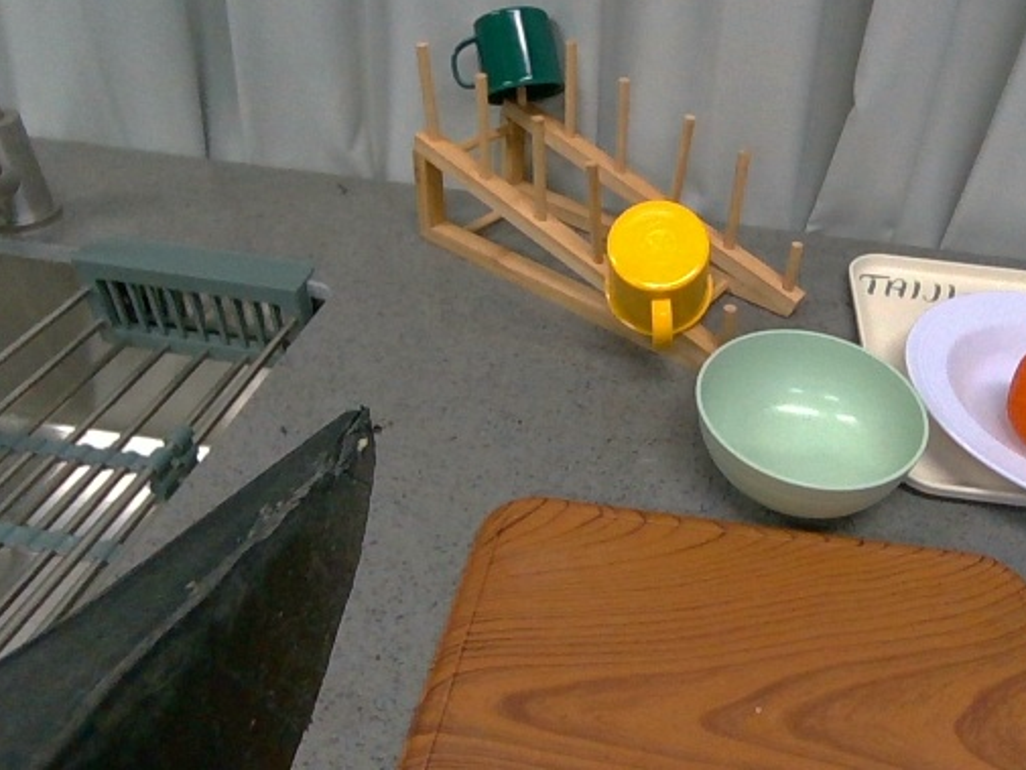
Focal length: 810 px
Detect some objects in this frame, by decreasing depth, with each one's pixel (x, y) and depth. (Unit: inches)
1. wooden dish rack: [504, 161]; 29.3 in
2. dark green mug: [517, 45]; 27.2 in
3. light green bowl: [803, 423]; 21.0 in
4. yellow mug: [659, 283]; 20.5 in

